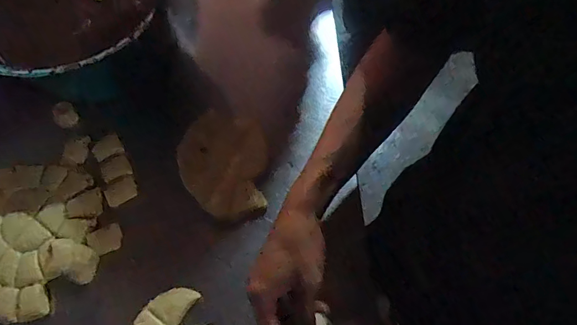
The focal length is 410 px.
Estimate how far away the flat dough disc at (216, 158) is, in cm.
55.2
